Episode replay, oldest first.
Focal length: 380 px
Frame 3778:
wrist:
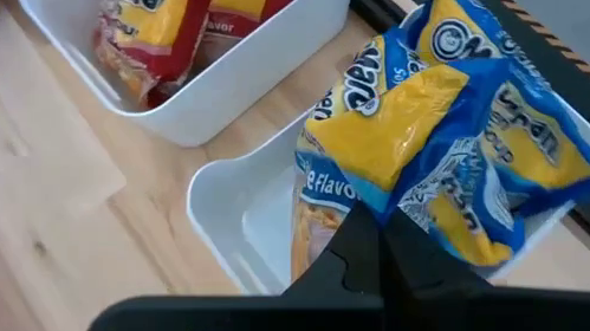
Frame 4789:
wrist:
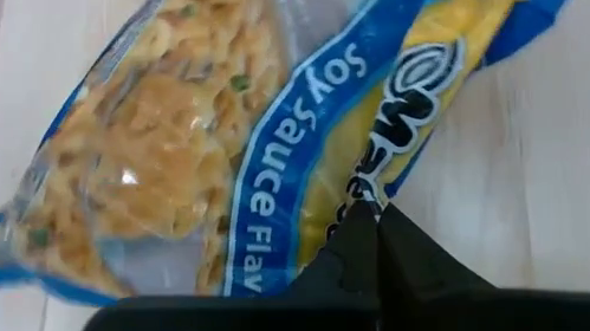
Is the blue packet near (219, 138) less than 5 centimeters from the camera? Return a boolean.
false

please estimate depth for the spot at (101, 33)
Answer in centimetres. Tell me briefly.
Roughly 15.8 centimeters from the viewpoint.

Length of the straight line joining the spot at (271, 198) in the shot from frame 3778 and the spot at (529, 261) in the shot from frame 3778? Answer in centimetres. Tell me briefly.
Looks like 18.3 centimeters.

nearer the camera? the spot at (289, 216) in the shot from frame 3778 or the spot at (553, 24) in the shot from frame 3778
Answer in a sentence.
The spot at (289, 216) in the shot from frame 3778 is in front.

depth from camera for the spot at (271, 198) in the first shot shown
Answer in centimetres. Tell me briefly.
27.1 centimeters or so.

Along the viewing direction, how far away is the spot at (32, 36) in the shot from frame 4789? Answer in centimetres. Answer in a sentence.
I'd say 16.5 centimeters.

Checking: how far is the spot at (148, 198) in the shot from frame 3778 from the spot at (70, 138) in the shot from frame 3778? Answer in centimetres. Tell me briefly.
About 8.4 centimeters.

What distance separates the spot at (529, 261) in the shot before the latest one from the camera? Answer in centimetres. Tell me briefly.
Estimated at 25.0 centimeters.

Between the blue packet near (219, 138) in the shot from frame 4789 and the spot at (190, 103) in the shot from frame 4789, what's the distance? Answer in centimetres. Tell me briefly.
Estimated: 1.1 centimeters.

